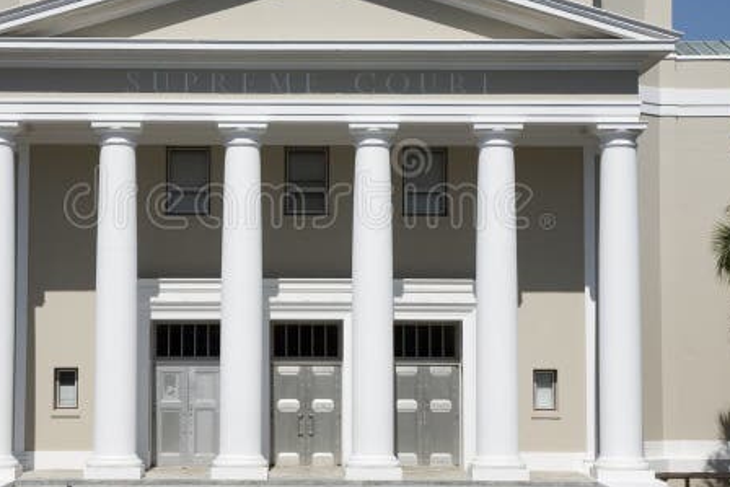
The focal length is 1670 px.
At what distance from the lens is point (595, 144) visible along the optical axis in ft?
111

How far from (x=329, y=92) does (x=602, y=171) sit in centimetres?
542

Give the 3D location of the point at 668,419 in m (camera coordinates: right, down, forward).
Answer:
(6.50, 3.76, 36.05)

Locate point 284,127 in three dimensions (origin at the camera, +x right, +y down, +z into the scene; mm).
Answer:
(-1553, -2228, 32000)

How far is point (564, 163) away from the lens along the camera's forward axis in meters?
34.7

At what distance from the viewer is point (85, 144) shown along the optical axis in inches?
1326

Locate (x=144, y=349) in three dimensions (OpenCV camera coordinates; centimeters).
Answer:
(-449, 216, 3388)

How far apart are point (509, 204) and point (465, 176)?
3.62m

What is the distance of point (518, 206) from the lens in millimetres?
34777

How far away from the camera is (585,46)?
102 ft

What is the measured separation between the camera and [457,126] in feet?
104

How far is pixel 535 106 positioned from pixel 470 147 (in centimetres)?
349

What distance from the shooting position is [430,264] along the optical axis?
3473 centimetres

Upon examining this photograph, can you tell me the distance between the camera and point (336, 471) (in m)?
33.3

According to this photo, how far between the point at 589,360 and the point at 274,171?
24.8ft

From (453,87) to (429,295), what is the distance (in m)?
5.05

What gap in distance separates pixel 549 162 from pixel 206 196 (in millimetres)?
7189

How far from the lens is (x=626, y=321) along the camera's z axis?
31348 millimetres
